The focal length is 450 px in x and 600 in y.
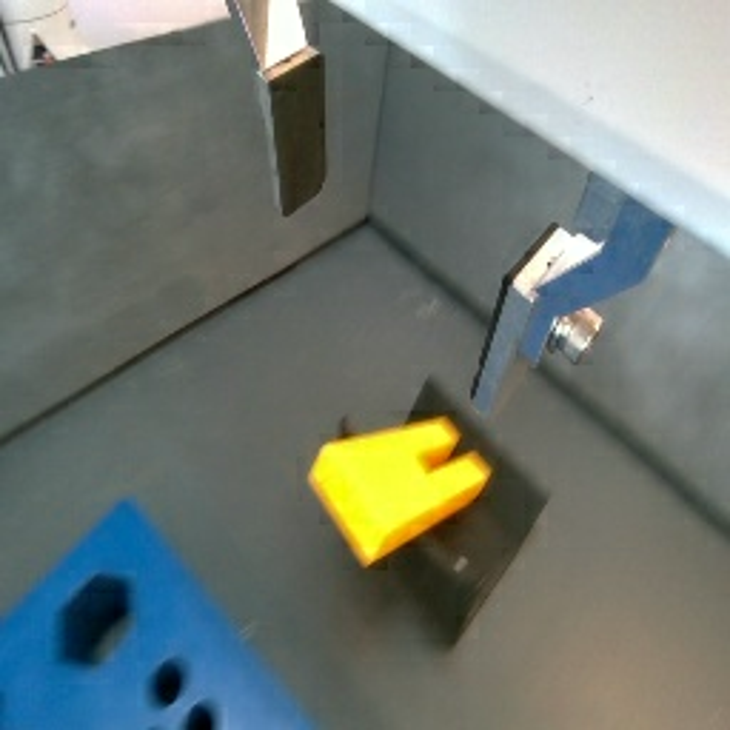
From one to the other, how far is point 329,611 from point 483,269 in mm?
310

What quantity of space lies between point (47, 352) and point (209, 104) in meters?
0.239

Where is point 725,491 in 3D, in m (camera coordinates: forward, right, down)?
(0.362, 0.302, 0.076)

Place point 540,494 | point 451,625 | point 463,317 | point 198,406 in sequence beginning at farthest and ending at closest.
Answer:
point 463,317 > point 198,406 > point 540,494 > point 451,625

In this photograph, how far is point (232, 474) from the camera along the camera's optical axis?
369 mm

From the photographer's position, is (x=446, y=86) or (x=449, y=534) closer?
(x=449, y=534)

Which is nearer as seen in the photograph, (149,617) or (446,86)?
(149,617)

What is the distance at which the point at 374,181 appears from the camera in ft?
1.856

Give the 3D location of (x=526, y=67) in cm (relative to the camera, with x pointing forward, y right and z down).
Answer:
(7.1, 2.7, -3.6)

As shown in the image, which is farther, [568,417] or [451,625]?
[568,417]

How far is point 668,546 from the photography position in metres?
0.352

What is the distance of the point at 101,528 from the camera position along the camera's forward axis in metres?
0.285

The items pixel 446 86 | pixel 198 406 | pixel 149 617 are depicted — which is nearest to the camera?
pixel 149 617

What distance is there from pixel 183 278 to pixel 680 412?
1.530 feet

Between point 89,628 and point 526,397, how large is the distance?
1.240ft

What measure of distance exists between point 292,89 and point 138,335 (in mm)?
346

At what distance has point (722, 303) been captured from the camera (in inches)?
14.77

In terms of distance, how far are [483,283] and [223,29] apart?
1.121 feet

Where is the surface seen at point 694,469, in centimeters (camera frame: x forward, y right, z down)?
(37.3, 28.5, 6.4)

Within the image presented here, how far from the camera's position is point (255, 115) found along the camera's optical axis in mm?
485

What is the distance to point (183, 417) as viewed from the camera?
397 millimetres

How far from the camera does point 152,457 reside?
0.373 m

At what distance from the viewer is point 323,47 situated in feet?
1.731
